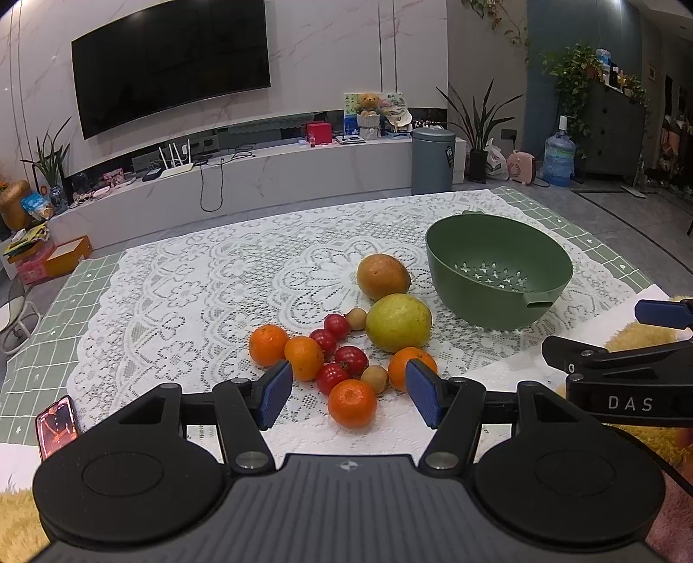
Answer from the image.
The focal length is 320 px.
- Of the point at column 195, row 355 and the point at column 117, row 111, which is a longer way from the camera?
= point at column 117, row 111
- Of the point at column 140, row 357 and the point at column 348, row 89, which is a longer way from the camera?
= point at column 348, row 89
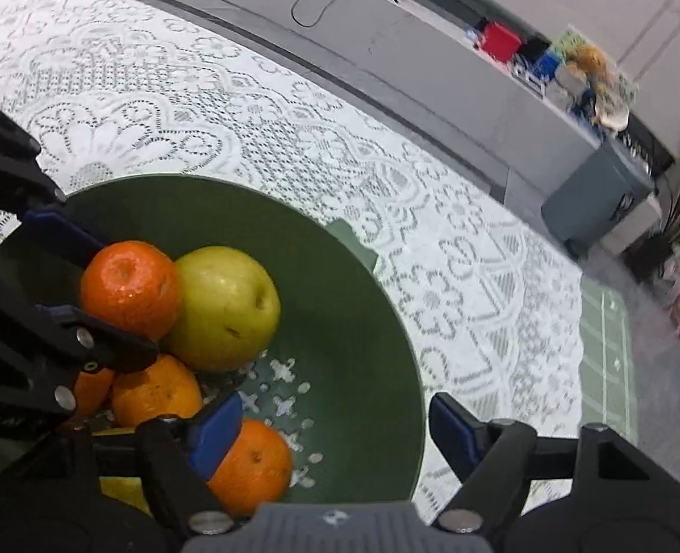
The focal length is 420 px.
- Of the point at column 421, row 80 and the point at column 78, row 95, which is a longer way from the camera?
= point at column 421, row 80
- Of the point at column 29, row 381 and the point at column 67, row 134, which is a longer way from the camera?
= point at column 67, row 134
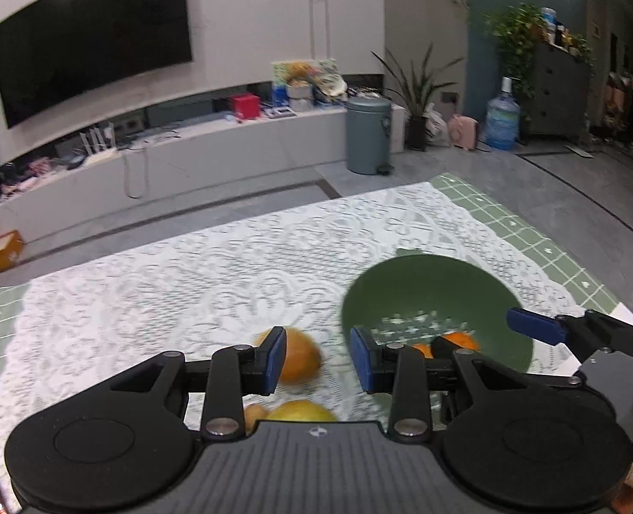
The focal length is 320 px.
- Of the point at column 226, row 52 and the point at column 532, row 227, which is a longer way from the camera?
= point at column 226, row 52
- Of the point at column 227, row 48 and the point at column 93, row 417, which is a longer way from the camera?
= point at column 227, row 48
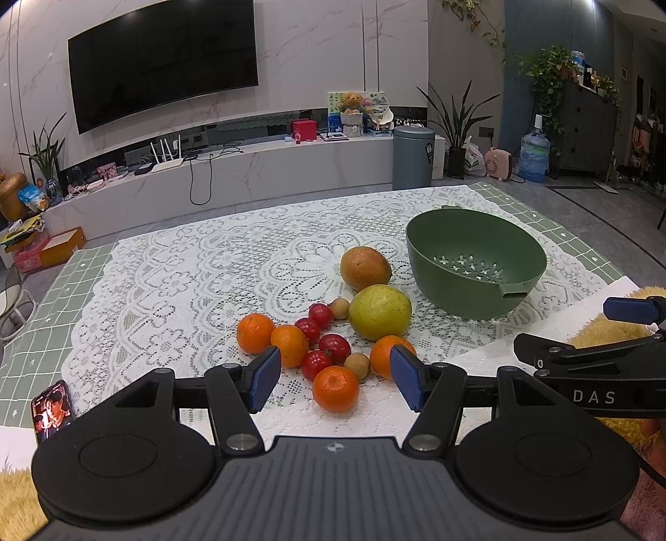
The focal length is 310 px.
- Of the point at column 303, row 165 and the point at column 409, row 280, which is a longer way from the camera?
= point at column 303, row 165
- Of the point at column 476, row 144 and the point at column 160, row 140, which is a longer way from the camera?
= point at column 476, row 144
